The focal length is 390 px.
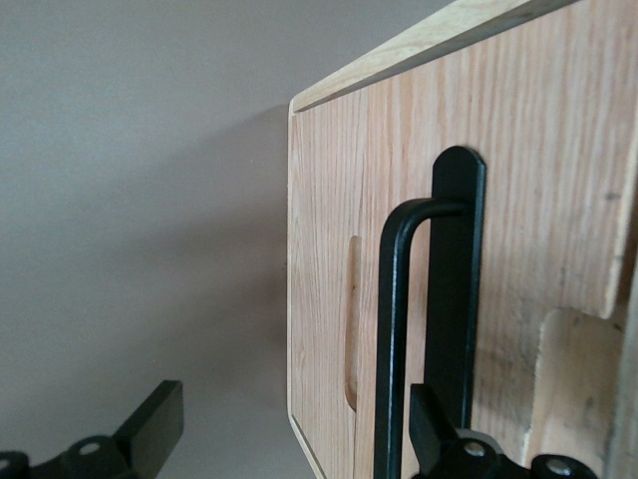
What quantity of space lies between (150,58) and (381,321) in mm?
295

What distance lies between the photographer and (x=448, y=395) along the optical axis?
0.162 meters

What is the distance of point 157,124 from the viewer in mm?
328

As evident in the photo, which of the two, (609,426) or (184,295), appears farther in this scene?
(184,295)

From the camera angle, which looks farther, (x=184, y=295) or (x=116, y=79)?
(x=184, y=295)

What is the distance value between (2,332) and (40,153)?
0.149 meters

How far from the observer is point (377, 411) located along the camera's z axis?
15.9 cm

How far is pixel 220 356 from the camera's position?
1.278ft

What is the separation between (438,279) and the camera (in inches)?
6.58

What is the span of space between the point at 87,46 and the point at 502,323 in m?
0.347

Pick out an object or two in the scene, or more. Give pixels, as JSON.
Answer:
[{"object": "black wire handle", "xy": [395, 329]}]

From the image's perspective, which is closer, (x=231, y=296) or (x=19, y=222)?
(x=19, y=222)

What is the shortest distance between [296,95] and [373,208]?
171 mm

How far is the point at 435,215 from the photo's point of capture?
151 mm

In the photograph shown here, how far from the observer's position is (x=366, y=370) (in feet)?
0.815

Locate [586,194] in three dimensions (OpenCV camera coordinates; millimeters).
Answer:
(76, -15, 110)

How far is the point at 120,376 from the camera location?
1.164ft

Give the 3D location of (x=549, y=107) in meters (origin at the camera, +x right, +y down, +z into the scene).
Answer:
(0.071, -0.043, 0.120)
